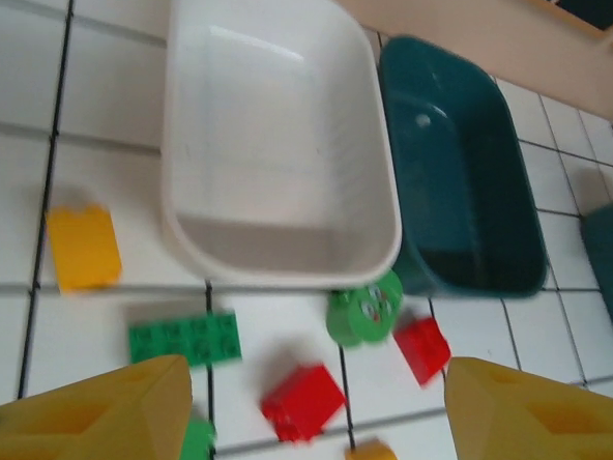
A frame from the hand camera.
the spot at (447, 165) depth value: 43.4 centimeters
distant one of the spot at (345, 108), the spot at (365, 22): the spot at (365, 22)
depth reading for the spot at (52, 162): 25.8 centimeters
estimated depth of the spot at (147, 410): 7.2 centimeters
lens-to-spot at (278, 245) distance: 31.2 centimeters
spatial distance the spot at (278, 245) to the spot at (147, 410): 24.1 centimeters
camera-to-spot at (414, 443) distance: 31.1 centimeters
